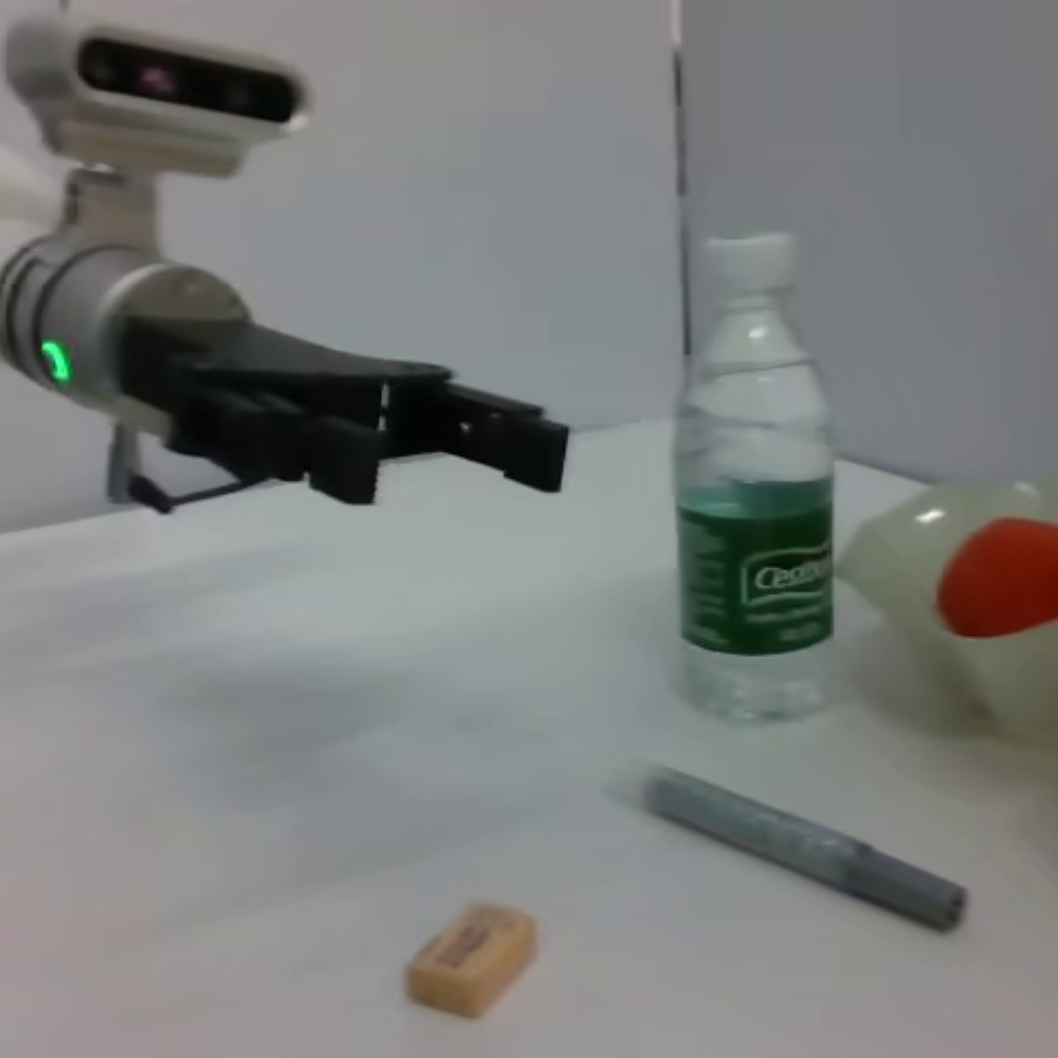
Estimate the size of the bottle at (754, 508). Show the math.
Real size ≈ 17.5 cm
Edges: (754, 238), (754, 719)
Apparent size = 719 − 238 = 481 px
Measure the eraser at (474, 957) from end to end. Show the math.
Real size ≈ 3.4 cm
Edges: (430, 1005), (517, 911)
Apparent size = √((517 − 430)² + (1005 − 911)²) = 128 px
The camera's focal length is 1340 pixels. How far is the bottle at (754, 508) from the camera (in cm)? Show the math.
Depth = focal length × real size ÷ apparent size = 1340 × 17.5 ÷ 481 = 48.8 cm
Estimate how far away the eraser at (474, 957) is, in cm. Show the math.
Depth = focal length × real size ÷ apparent size = 1340 × 3.4 ÷ 128 = 35.6 cm
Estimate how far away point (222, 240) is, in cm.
87.6
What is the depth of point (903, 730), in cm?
49.1
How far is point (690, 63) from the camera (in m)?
0.951
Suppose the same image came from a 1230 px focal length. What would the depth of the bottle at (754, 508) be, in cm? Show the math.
Depth = focal length × real size ÷ apparent size = 1230 × 17.5 ÷ 481 = 44.8 cm
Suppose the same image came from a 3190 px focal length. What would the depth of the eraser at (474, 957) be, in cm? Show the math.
Depth = focal length × real size ÷ apparent size = 3190 × 3.4 ÷ 128 = 84.7 cm
